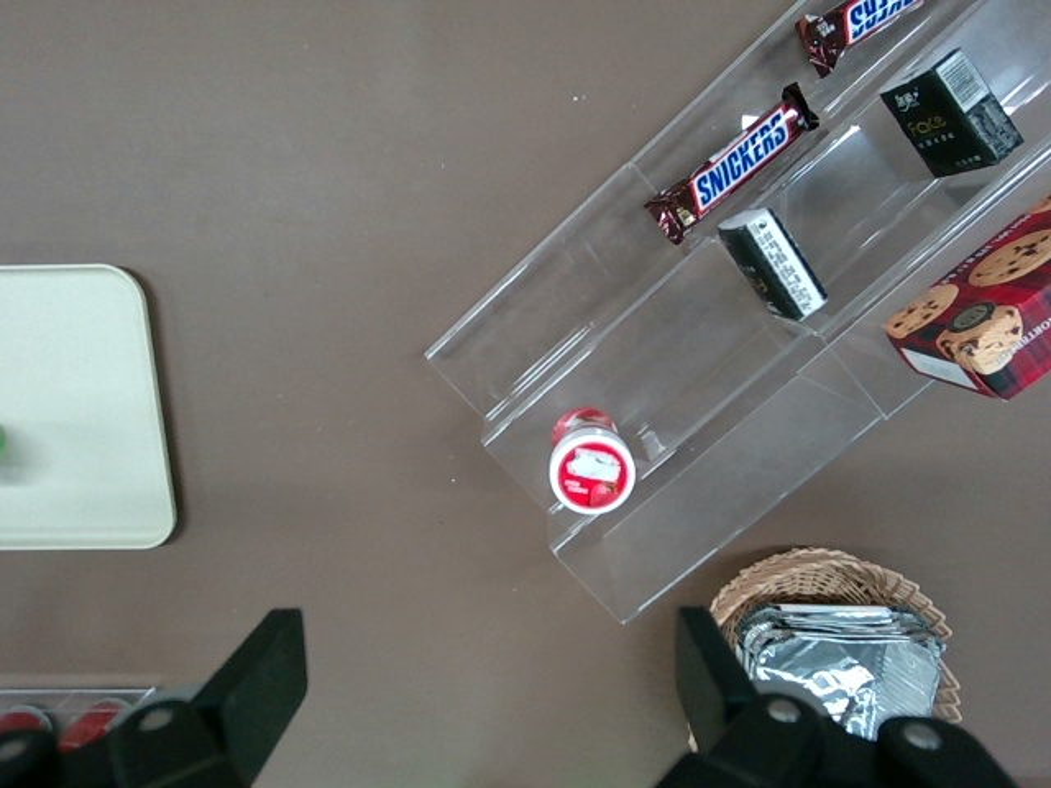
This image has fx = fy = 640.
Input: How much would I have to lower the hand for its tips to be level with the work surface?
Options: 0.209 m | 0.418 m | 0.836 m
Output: 0.418 m
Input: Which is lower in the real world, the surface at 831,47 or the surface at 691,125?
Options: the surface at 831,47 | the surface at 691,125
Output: the surface at 691,125
